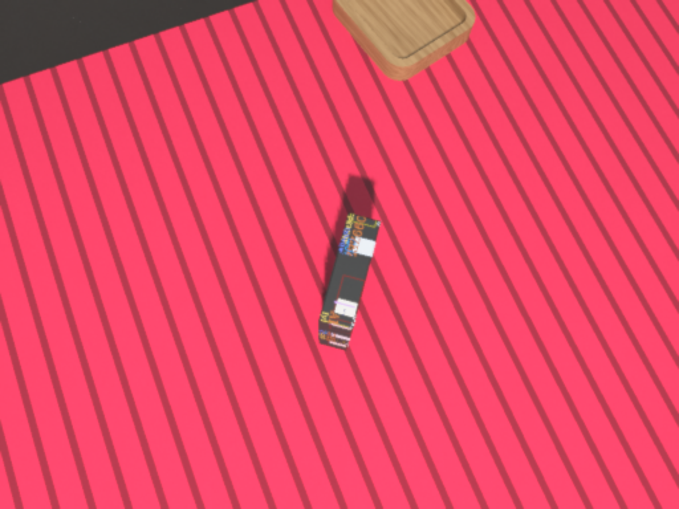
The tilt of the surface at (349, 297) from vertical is 90°.
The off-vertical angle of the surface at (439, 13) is 90°.
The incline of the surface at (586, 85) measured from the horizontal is 0°.
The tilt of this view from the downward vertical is 17°.
